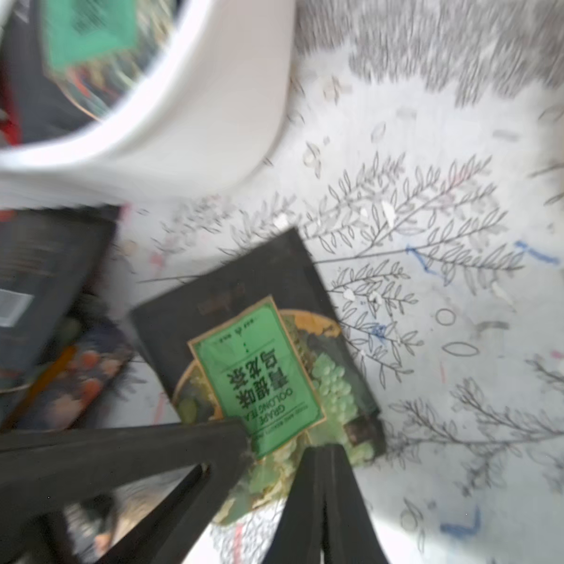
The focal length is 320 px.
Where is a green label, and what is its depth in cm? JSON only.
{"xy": [247, 357], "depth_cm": 12.4}
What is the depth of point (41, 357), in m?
0.144
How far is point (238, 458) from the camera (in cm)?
11.3
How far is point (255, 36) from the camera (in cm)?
10.3
